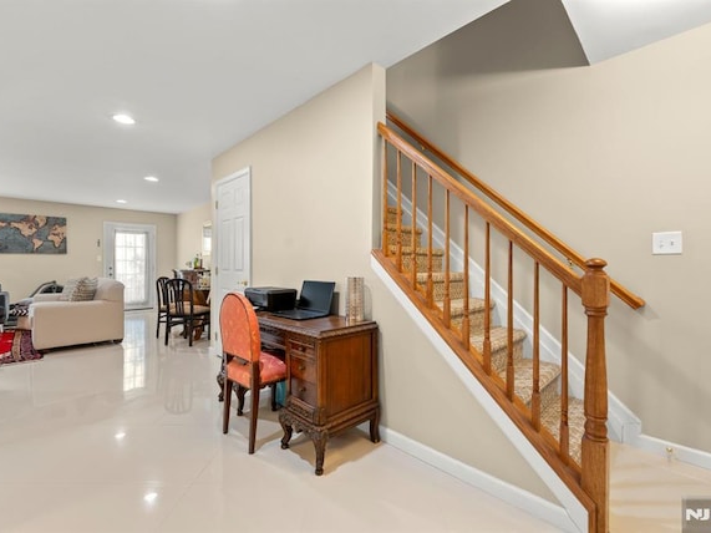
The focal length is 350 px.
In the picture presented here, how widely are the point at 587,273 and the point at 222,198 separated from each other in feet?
12.3

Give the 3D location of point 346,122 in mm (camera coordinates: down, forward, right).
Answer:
(-1004, 2470, -59)

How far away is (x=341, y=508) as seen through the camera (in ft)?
5.26

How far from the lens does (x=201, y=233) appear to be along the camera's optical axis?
793cm

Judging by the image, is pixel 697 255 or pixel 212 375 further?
pixel 212 375

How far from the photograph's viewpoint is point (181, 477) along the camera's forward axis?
1847 millimetres

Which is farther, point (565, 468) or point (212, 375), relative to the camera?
point (212, 375)

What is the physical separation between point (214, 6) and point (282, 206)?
1.50 meters

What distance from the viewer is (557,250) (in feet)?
7.56

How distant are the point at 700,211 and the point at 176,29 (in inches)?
119

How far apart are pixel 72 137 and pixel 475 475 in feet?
15.2

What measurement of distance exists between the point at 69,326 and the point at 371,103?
4.64 metres

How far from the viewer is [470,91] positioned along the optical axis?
9.26 feet

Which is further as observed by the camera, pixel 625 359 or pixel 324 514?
pixel 625 359

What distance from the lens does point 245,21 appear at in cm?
194

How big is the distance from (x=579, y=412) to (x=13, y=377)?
15.8 ft

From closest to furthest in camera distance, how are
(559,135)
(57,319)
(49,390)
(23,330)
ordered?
1. (559,135)
2. (49,390)
3. (57,319)
4. (23,330)

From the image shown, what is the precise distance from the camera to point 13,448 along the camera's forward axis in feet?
7.02

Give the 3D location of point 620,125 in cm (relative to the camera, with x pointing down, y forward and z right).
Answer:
(-85, 209, 159)

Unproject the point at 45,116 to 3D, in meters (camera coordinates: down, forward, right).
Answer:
(-1.32, 3.17, -2.72)

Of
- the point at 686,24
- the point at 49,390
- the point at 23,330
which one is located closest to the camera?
the point at 686,24

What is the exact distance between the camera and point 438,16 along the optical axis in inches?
74.3

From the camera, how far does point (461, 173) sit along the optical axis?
2784 mm
